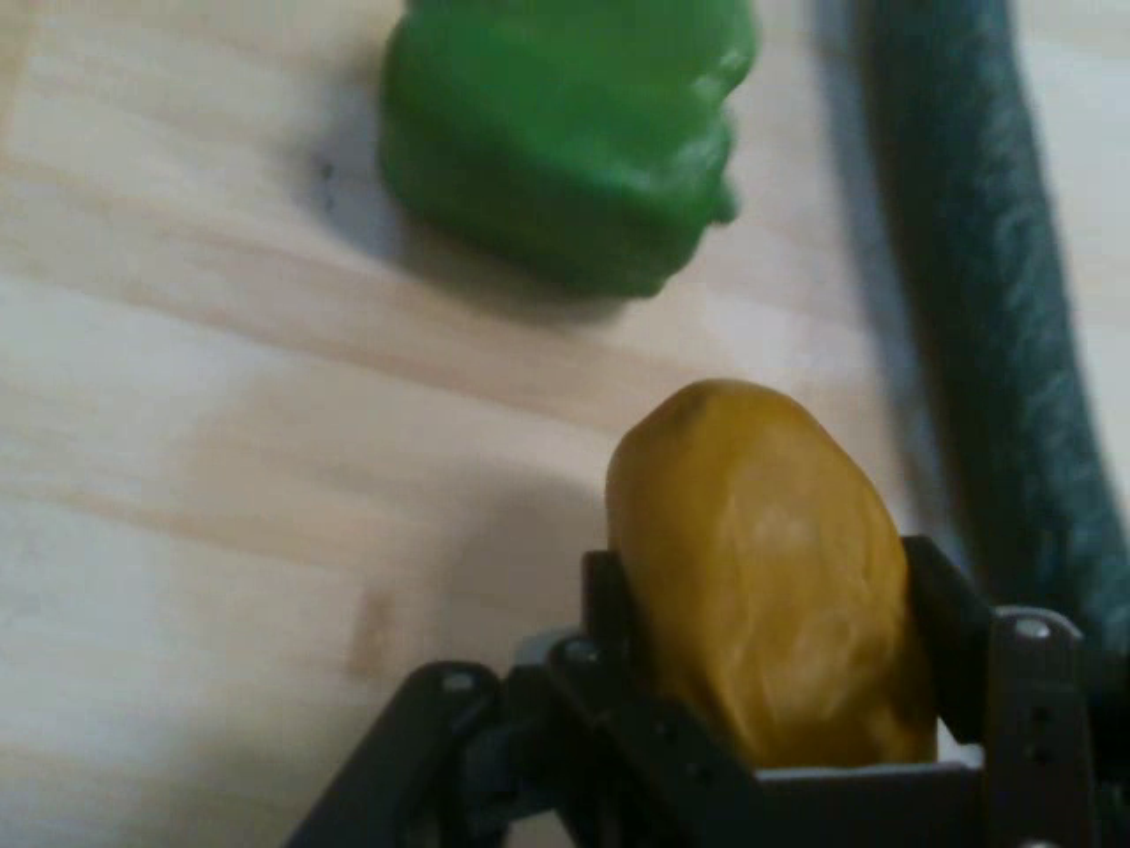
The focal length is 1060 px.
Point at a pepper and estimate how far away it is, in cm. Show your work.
Position in the image: (565, 133)
Edge pixels: (378, 149), (733, 149)
Size in the image = 733 − 378 = 355 px
Actual size ≈ 8.0 cm
Distance = focal length × actual size / size in the image = 1060 × 8.0 / 355 = 23.9 cm
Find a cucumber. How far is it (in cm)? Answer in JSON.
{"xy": [1007, 320], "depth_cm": 26.2}
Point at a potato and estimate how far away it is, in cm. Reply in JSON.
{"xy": [768, 564], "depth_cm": 15.5}
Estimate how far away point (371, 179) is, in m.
0.27
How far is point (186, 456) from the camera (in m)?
0.23
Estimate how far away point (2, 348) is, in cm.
23.3
